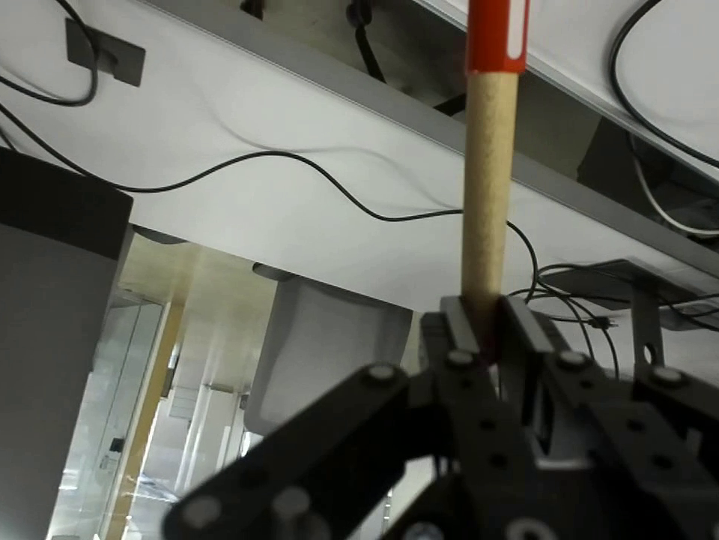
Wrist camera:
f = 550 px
is the point at <618, 419> behind the point at <315, 224> depth-wise
no
Please identify which of the point at <631, 259> and the point at <165, 283> is nearest the camera.
the point at <631, 259>
The point at <545, 121> is how far from the camera? Write numbers in words.
sixty-four inches
Please tell me the depth of the point at <225, 331> as seen from the camera. Write numbers in words.
two hundred thirty-seven inches
